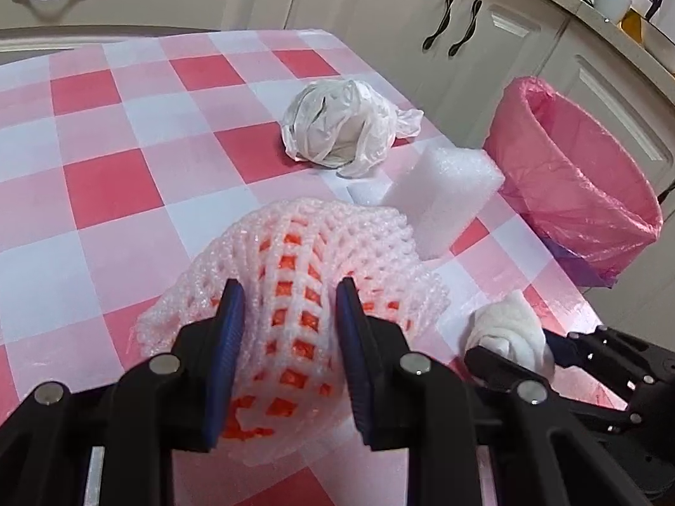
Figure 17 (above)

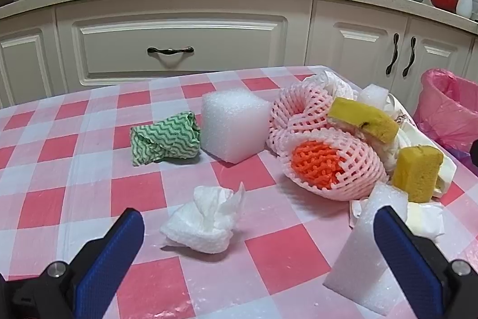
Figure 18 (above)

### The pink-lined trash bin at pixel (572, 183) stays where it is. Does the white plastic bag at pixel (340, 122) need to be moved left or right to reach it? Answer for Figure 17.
right

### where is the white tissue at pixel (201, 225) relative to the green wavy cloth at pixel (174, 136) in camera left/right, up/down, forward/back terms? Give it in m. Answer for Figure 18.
right: 0.048 meters, down: 0.066 meters and back: 0.090 meters

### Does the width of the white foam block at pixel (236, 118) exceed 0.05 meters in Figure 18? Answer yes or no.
yes

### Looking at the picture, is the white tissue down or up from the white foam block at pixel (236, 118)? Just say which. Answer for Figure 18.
down

